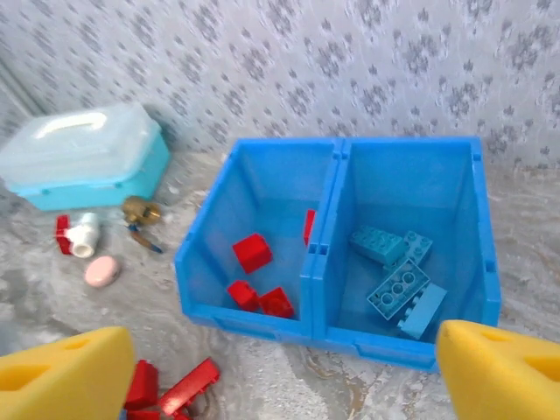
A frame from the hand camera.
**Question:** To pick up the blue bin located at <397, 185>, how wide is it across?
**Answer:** I'd estimate 12.0 in.

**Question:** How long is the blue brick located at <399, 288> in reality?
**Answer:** It comes to about 2.5 in.

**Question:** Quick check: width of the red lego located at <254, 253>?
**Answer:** Around 1.6 in, I'd say.

